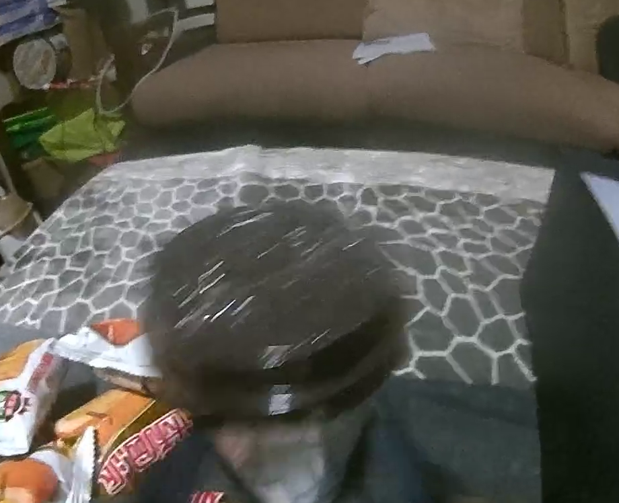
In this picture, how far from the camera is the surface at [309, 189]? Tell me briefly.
42.0 cm, roughly.
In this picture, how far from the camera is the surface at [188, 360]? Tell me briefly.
9.3 cm, roughly.
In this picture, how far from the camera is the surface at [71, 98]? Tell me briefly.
112.5 cm, roughly.
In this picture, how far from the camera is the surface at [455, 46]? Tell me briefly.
105.1 cm, roughly.
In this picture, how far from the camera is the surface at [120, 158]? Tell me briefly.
119.5 cm, roughly.
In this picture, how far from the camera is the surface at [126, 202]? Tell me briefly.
43.7 cm, roughly.
